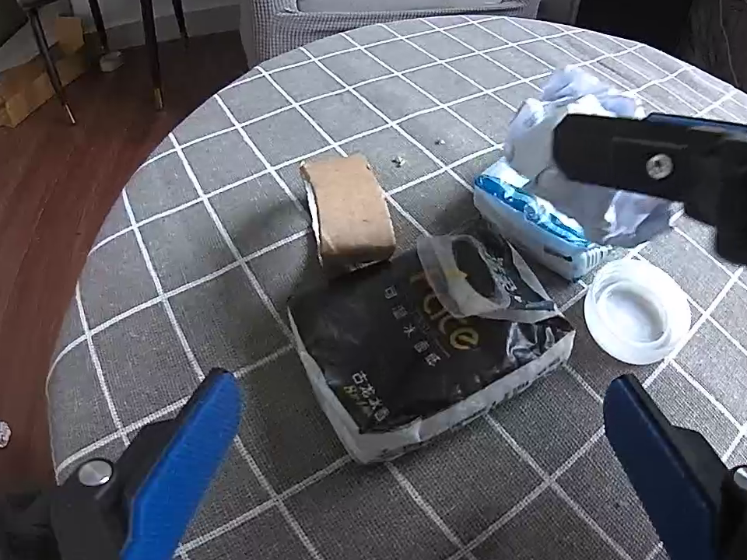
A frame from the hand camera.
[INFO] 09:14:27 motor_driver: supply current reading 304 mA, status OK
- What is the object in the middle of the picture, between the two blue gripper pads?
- A black packet with printed writing
- Which has the larger depth value, the grey checked cloth @ 500,544 or the brown paper cup sleeve @ 348,211?
- The brown paper cup sleeve.
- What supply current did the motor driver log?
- The logged supply current was 304 mA.
- I'd like to know the width of the brown paper cup sleeve @ 348,211. Report lengths in mm.
- 23 mm.
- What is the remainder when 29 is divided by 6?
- The remainder is 5.
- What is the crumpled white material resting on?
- A blue and white packet
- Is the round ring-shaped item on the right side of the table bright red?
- No, it's whitish and translucent
